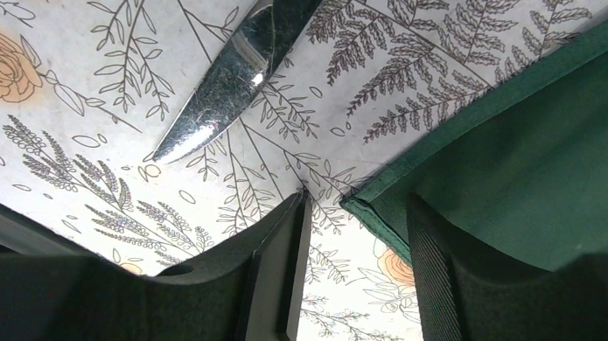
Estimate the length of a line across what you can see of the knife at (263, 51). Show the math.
True size ≈ 1.5 cm
Opposite edges: (234, 31), (280, 62)
Size in the image = √((280 - 234)² + (62 - 31)²) = 55 px
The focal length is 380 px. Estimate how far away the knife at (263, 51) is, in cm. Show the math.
Depth = focal length × true size / size in the image = 380 × 1.5 / 55 = 10.4 cm
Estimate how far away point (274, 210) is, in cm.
12.2
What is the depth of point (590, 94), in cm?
12.3
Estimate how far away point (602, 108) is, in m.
0.126
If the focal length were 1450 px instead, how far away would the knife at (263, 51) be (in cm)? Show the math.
Depth = focal length × true size / size in the image = 1450 × 1.5 / 55 = 39.5 cm
